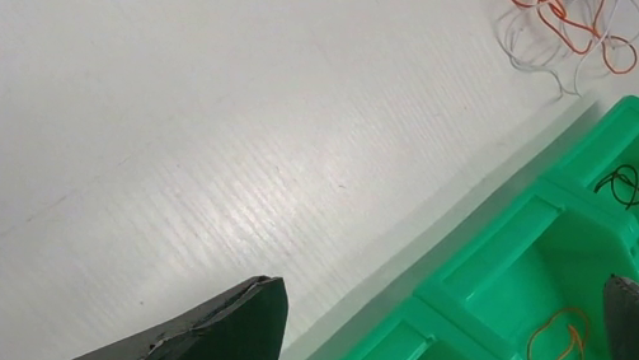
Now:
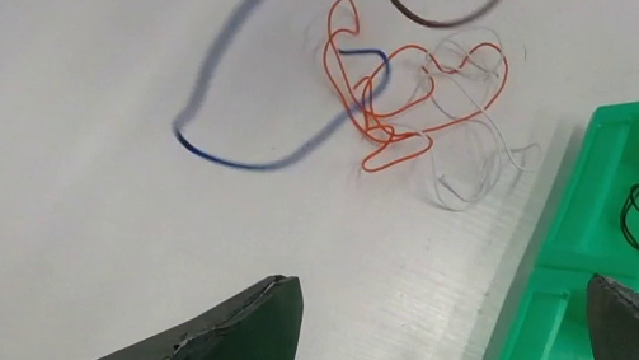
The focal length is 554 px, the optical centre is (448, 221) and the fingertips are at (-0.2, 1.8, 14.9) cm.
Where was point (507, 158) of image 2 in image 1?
[555, 85]
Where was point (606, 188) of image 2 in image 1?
[615, 154]
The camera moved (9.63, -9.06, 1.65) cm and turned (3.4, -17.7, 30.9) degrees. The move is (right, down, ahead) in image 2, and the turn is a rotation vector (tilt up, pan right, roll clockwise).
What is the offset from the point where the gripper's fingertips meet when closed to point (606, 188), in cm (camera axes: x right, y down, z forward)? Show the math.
In image 1: (615, 154)
Lens distortion: small
Corrected for the turn = (615, 154) rotated by (-3.4, 17.7, -30.9) degrees = (754, 44)
Disparity in x = 754 - 606 = 148 px
Pixels from centre = 754 - 448 = 306 px
Depth = (focal length * move right - pixels from centre * move ahead) / disparity = (554 * 9.63 - 306 * 1.65) / 148 = (5335.02 - 504.9) / 148 = 4830.12 / 148 = 32.6 cm
Right of the camera = (x - centre x) * depth / focal length = (606 - 448) * 32.6 / 554 = 9.3 cm
Down from the camera = (y - centre y) * depth / focal length = (188 - 221) * 32.6 / 554 = -1.9 cm
From the fingertips = (right, down, depth) - fingertips = (9.3, -1.9, 32.6) - (-0.2, 1.8, 14.9) = (9.5, -3.7, 17.7) cm
Between the fingers? no
